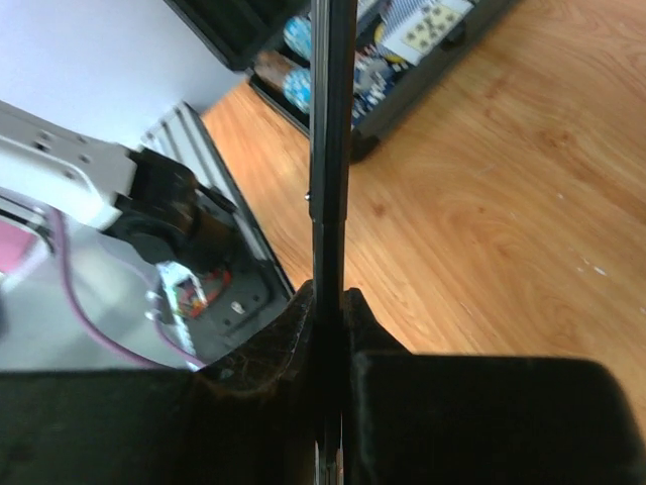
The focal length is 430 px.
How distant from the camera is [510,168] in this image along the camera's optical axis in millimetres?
374

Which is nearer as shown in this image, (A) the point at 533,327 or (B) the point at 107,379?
(B) the point at 107,379

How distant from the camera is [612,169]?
1.081 ft

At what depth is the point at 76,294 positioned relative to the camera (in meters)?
0.613

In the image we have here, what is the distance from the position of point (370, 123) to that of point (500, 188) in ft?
0.457

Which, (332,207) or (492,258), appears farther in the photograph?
(492,258)

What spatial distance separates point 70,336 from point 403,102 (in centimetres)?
51.4

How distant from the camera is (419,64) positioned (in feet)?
1.356

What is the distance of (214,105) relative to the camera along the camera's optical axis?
694 mm

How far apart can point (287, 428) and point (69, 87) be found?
0.691 meters

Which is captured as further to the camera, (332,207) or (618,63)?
(618,63)

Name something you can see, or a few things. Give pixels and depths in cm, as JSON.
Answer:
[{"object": "black tray", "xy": [421, 76], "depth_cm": 42.4}]

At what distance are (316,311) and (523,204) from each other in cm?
30.3

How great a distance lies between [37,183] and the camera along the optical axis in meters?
0.348

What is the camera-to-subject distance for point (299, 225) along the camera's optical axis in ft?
1.543

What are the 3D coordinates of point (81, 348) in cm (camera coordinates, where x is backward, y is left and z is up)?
(-56.5, 30.5, -13.3)

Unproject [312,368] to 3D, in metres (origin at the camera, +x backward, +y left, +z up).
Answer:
(-0.092, 0.002, -0.027)

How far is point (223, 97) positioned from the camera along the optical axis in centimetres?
64.8
